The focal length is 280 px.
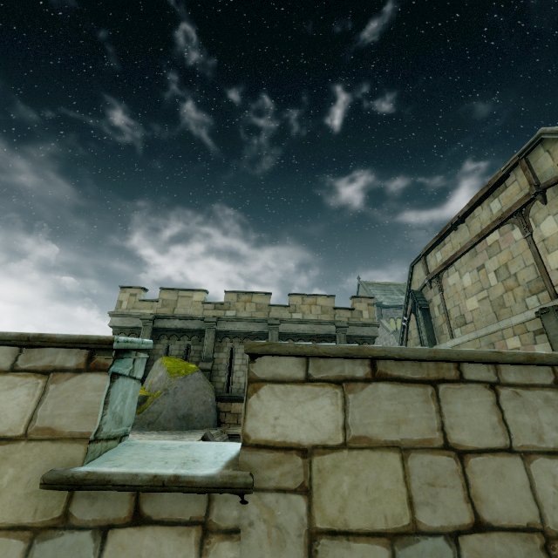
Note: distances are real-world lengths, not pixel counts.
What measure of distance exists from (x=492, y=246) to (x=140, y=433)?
616 inches

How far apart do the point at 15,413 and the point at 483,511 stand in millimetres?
2944

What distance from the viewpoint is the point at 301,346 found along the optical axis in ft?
6.51

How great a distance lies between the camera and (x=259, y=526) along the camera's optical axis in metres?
1.59

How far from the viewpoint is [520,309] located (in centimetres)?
1090

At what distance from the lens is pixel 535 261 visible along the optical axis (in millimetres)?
10312

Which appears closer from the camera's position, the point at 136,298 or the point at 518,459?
the point at 518,459

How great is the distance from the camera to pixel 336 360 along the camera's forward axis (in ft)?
6.57

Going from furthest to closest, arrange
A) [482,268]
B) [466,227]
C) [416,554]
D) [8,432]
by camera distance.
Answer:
[466,227] → [482,268] → [8,432] → [416,554]

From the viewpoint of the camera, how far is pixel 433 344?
16188 millimetres

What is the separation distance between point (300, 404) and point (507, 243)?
13.8 meters

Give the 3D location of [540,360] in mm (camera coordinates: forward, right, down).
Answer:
(2029, 1906, 593)

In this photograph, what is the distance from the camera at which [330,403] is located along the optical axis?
189cm

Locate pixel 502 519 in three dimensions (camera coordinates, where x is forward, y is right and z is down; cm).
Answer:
(166, 133, 143)

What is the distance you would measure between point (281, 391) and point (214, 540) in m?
0.86

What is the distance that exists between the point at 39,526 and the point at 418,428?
7.56 ft

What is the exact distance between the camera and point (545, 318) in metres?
9.27

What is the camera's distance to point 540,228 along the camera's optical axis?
1023 centimetres

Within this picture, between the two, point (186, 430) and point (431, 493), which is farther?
point (186, 430)

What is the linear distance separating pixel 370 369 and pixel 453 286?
15628mm

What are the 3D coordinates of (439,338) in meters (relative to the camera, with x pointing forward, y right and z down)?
(15.97, 9.21, 3.42)

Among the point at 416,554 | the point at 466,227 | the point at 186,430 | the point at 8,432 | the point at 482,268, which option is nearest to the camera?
the point at 416,554
